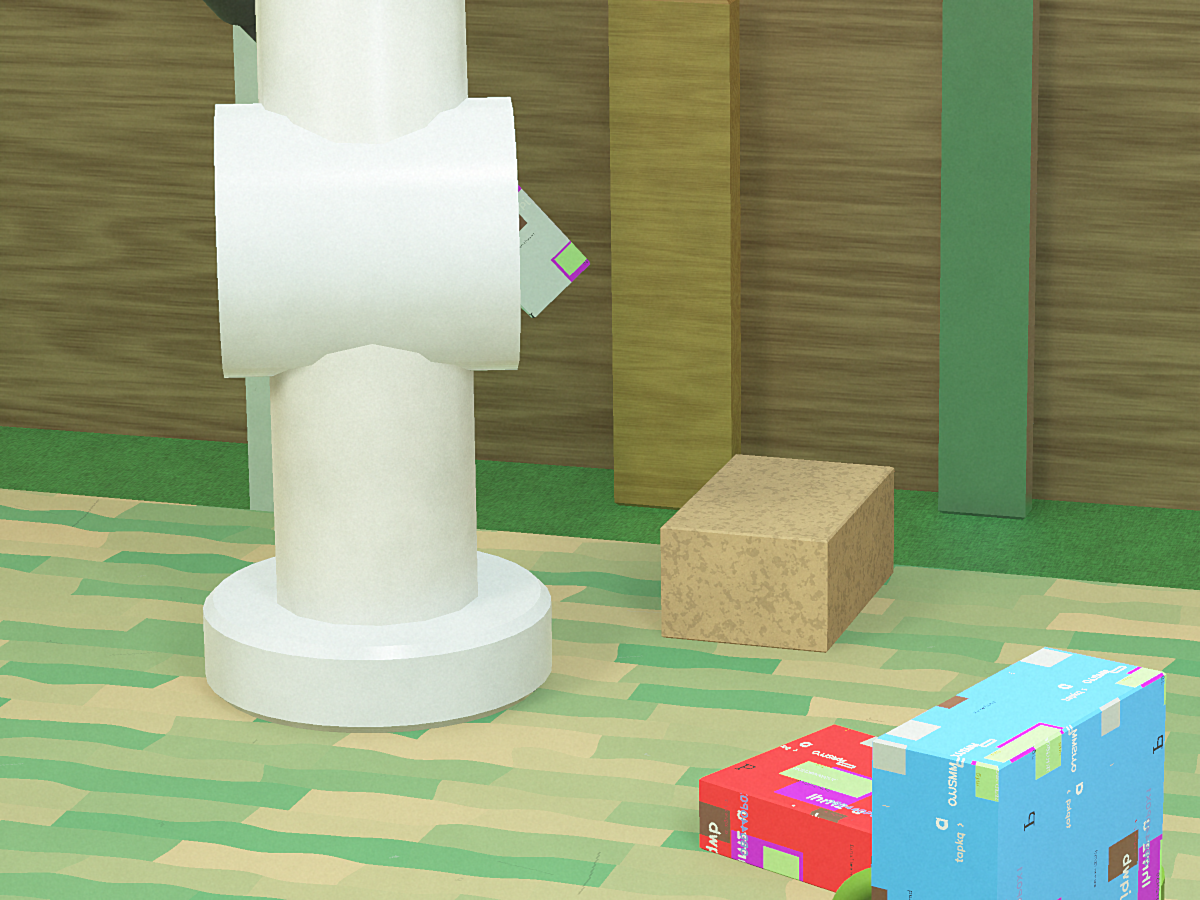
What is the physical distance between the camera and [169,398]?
5037mm

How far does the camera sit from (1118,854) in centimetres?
127.2

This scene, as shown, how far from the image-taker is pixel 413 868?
1.625m

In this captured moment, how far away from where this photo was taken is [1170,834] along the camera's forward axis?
1.647 metres

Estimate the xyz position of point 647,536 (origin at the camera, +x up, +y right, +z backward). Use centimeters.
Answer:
(-8.8, 4.8, -469.0)

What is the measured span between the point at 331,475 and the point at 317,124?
5.30 inches

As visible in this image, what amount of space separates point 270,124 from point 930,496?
311.3 cm

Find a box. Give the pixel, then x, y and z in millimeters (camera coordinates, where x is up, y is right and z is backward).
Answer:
[777, 553], at (-41, 71, -1834)

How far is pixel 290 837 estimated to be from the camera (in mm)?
1655

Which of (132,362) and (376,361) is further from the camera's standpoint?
(132,362)

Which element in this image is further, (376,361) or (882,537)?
(882,537)

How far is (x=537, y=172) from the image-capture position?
15.896ft

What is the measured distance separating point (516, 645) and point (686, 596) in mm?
104

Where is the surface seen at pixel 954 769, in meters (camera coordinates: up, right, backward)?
(-0.085, 0.094, -1.216)

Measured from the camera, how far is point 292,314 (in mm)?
1725

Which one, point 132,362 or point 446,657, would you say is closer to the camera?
point 446,657

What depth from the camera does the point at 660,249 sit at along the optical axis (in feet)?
15.404

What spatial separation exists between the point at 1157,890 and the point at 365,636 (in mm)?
528
